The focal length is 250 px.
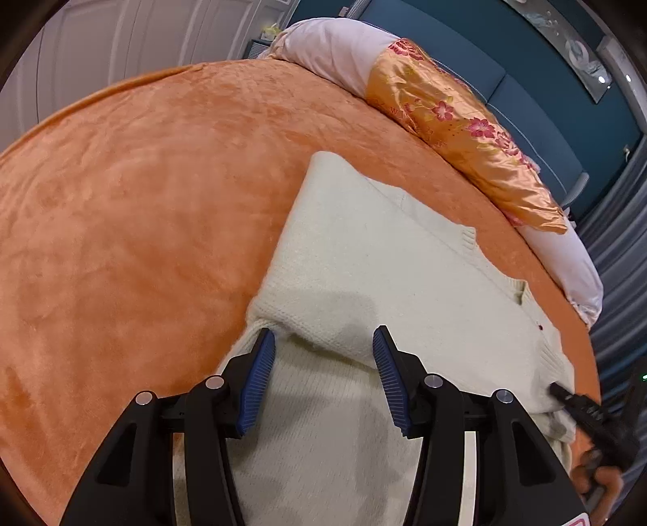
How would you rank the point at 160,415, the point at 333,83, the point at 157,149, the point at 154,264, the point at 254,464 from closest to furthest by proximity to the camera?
the point at 160,415 → the point at 254,464 → the point at 154,264 → the point at 157,149 → the point at 333,83

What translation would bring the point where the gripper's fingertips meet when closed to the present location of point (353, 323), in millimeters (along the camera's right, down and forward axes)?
(17, -6, 8)

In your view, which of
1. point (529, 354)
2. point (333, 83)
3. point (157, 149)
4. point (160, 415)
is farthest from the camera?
point (333, 83)

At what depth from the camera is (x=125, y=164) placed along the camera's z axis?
141 mm

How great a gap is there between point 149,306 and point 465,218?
0.441 meters

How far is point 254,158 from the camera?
0.212 meters

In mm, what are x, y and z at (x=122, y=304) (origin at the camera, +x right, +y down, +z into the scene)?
(-105, 16, 99)

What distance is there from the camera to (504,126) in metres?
1.032

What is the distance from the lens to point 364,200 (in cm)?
19.3

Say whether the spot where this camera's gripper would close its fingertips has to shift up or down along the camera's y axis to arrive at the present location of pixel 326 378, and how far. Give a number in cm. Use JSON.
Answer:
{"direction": "down", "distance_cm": 2.1}

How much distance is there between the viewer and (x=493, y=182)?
0.550 m

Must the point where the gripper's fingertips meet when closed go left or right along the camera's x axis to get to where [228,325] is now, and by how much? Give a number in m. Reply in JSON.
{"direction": "left", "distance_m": 0.050}

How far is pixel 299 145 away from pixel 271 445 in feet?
0.918

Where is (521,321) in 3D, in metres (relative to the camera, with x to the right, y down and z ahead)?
(0.233, 0.057, 0.226)

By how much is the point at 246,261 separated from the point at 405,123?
655 mm

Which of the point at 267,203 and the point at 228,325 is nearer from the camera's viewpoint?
the point at 228,325

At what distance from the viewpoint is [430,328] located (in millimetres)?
163

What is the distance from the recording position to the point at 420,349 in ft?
0.495

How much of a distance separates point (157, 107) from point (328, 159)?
0.219m

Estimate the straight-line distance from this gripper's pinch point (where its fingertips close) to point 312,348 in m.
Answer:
0.010

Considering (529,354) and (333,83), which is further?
(333,83)

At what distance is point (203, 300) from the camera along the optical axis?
12.4cm

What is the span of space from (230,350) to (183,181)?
0.133 metres

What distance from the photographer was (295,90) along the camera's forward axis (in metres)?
0.398

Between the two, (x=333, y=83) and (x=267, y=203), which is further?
(x=333, y=83)

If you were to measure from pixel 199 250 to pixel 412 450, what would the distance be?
0.177m

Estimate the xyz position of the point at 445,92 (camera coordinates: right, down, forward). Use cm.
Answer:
(32.5, -48.3, 48.5)
